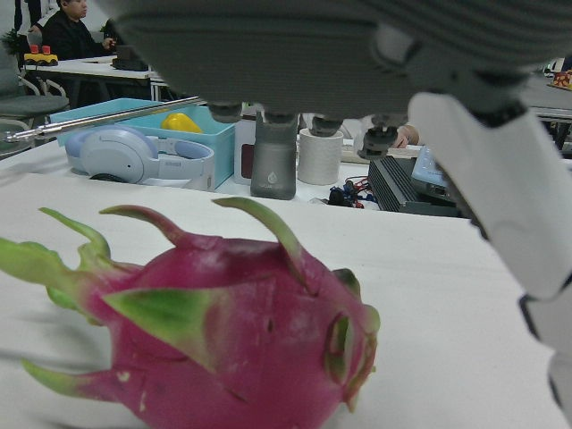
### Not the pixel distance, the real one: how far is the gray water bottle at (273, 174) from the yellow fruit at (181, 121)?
246 millimetres

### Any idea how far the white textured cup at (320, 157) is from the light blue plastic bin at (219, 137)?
195 millimetres

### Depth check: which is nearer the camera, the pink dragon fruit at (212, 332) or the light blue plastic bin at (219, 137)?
the pink dragon fruit

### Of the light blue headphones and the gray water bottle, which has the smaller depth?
the light blue headphones

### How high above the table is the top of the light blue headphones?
59 millimetres

